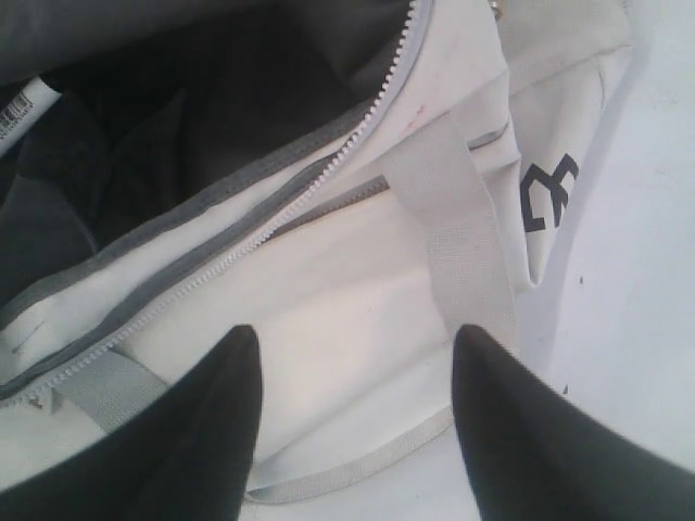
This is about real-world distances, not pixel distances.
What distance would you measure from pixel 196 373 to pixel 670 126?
28.8cm

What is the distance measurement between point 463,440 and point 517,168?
0.592 feet

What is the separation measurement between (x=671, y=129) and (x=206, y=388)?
0.290 meters

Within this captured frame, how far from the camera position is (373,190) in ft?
0.854

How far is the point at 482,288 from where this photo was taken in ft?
0.836

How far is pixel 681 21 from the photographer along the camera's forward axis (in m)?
0.293

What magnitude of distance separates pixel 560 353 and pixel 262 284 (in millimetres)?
161

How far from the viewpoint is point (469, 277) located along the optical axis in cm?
25.5

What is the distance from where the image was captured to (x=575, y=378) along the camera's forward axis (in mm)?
281

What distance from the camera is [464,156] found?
22.3 cm

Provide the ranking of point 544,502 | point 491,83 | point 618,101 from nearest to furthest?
point 544,502, point 491,83, point 618,101

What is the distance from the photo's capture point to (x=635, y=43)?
0.297 metres

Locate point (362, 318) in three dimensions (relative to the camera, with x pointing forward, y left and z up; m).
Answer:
(0.272, -0.008, -0.041)

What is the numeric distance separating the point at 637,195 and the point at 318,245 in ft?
0.564

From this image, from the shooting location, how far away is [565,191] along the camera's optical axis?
0.877 feet

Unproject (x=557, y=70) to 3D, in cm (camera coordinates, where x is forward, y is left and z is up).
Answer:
(27.3, -10.7, 8.5)

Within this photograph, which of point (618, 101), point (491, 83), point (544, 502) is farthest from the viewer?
point (618, 101)

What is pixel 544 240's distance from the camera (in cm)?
26.5

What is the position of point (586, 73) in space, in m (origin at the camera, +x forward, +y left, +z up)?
(0.273, -0.122, 0.083)

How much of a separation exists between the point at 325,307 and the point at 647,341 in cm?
16.6

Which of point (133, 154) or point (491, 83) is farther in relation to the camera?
point (133, 154)

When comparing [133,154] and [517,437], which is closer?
[517,437]
